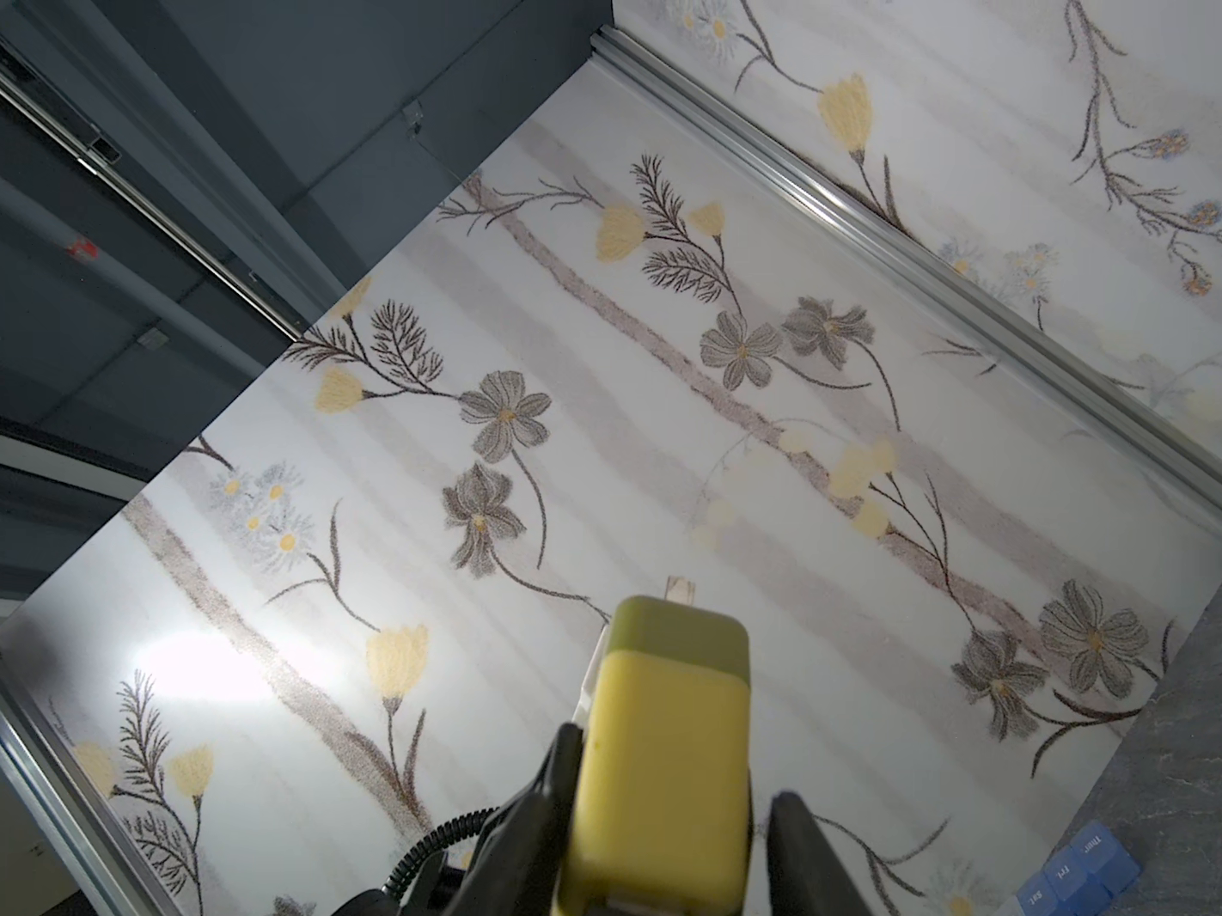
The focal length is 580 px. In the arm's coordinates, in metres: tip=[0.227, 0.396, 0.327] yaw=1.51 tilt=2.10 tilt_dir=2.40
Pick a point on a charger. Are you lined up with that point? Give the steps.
Charger: pixel (662, 767)
Where the gripper would land, going straight down: below the picture
Offset right in the picture ≈ 0.008 m
Offset up in the picture ≈ -0.014 m (measured parallel to the ground, though from here the point appears above the landing spot)
Picture right, in the arm's axes = (cos(yaw), sin(yaw)) = (cos(1.51), sin(1.51)) = (0.061, 0.998)
Picture up, in the arm's axes = (-sin(yaw), cos(yaw)) = (-0.998, 0.061)
Move = offset right * picture right + offset up * picture up = 0.008 * (0.061, 0.998) + (-0.014) * (-0.998, 0.061) = (0.014, 0.007) m
Goal = tip + move = (0.227, 0.396) + (0.014, 0.007) = (0.241, 0.403) m
Distance to move = sqrt(0.014^2 + 0.007^2) = 0.016 m
Lined up (within 0.02 m)? 0.016 < 0.02, so yes
